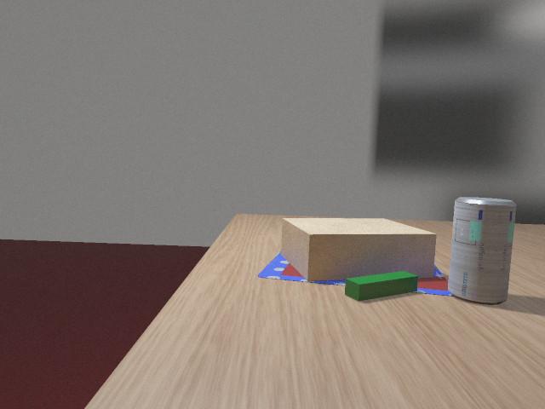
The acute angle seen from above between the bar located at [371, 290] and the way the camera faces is 61 deg.
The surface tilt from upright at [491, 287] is 0 deg.
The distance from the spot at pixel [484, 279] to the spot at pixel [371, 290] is 0.130 m.
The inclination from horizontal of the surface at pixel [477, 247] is 90 deg.
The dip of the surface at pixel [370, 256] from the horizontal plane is 90 deg.
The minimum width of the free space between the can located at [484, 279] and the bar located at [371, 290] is 0.037 m.
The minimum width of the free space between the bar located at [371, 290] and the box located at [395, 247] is 0.030 m.
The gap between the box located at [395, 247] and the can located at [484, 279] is 0.049 m.
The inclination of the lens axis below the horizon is 6 deg.
